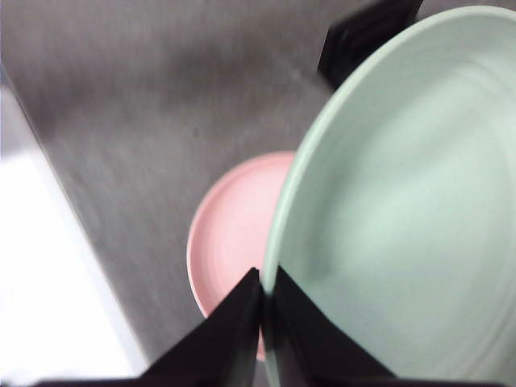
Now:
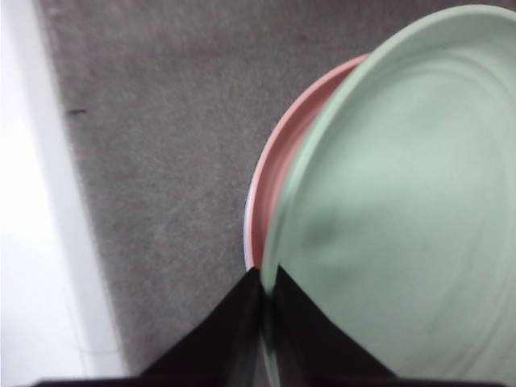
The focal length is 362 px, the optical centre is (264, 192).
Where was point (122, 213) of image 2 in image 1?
[133, 293]
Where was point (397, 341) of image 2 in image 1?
hidden
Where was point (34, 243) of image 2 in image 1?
[93, 321]
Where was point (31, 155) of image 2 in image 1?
[82, 276]
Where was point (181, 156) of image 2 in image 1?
[157, 253]
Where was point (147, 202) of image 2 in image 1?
[144, 283]
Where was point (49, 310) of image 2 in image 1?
[108, 356]
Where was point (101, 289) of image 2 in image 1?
[131, 337]
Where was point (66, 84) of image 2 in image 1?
[91, 235]
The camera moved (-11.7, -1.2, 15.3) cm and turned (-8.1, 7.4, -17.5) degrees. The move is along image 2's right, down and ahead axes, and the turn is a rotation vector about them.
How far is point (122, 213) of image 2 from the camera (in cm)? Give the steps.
Match in image 1: (133, 293)
Lens distortion: small
With the camera's turn undone = (133, 293) rotated by (8.1, -7.4, 17.5) degrees = (63, 192)
Shift in x = 63 - 122 = -59 px
Pixels from centre = 63 - 264 = -201 px
Depth = (focal length * move right - pixels from centre * move ahead) / shift = (362 * (-11.7) - (-201) * 15.3) / (-59) = (-4235.4 - (-3075.3)) / (-59) = -1160.1 / (-59) = 19.7 cm
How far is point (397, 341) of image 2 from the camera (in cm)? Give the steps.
Match in image 1: hidden, so can't triangulate
Depth by eye ≈ 16.9 cm
